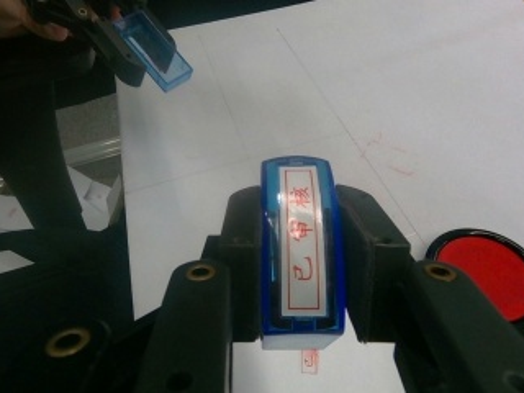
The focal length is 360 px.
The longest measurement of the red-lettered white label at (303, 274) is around 38mm.
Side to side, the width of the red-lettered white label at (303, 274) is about 11mm.
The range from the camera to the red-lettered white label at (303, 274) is 86mm.
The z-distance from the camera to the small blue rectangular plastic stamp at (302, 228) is 90mm.
